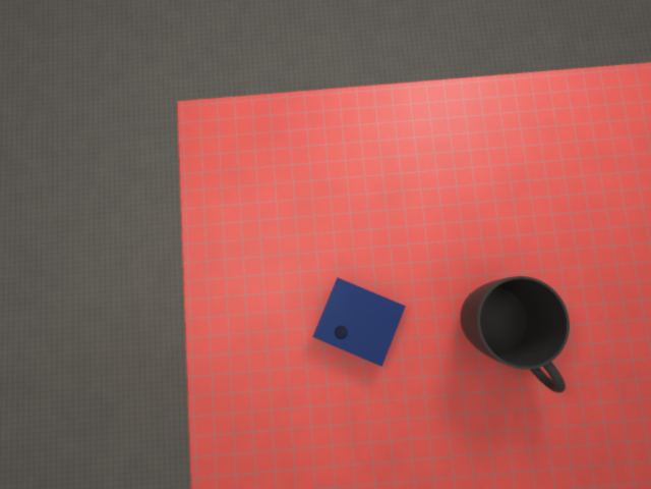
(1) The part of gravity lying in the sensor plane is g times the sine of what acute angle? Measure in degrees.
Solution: 8 degrees
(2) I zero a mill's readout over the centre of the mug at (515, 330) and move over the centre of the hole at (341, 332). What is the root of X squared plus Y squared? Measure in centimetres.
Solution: 18 cm
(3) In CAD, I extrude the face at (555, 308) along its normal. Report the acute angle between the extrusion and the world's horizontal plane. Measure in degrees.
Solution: 1 degree
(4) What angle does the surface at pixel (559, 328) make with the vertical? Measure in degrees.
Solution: 1 degree
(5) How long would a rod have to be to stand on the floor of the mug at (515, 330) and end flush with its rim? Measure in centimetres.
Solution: 7 cm
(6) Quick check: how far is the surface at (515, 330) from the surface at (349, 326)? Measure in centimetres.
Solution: 20 cm
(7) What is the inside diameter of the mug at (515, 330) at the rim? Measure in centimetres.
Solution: 9 cm
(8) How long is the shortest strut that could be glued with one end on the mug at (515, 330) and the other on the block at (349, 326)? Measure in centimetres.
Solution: 6 cm
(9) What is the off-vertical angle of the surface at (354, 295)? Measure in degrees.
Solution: 90 degrees
